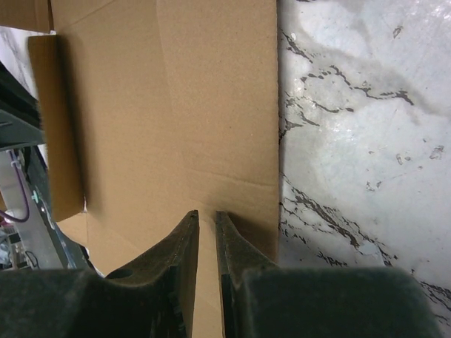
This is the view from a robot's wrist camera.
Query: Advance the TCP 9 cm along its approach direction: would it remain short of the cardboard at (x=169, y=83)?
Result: No
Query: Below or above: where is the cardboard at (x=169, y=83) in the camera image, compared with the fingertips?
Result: Above
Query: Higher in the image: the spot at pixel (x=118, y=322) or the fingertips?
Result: The fingertips
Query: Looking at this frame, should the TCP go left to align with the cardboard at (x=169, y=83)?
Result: Yes
